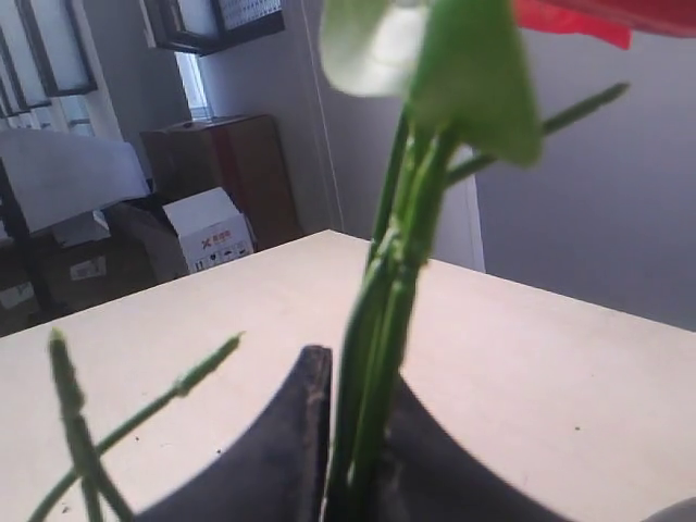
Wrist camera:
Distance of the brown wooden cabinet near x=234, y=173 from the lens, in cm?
Around 170.6 cm.
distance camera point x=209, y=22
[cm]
Around 191.2 cm.
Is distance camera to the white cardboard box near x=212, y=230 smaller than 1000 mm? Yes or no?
No.
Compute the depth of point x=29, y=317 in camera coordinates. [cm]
Around 132.9 cm.
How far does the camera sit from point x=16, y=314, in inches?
Around 51.9 in.
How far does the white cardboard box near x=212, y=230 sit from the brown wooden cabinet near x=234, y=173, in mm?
Around 241 mm.
